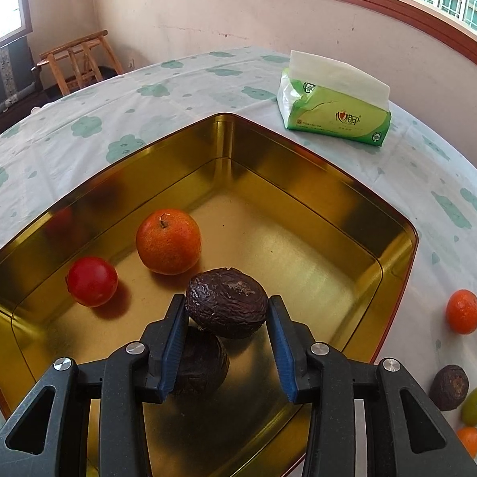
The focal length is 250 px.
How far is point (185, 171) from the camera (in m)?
0.20
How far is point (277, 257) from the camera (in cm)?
16.7
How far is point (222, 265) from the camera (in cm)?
16.2
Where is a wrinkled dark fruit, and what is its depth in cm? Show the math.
Location: (226, 303)
Edge pixels: (185, 293), (267, 311)
Size in pixels = √((267 − 185)² + (311 − 293)²) = 84 px
Actual size ≈ 3.8 cm
Depth = focal length × actual size ÷ size in pixels = 250 × 3.8 ÷ 84 = 11.3 cm
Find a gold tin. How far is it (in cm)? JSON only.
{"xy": [377, 222], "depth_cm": 14.7}
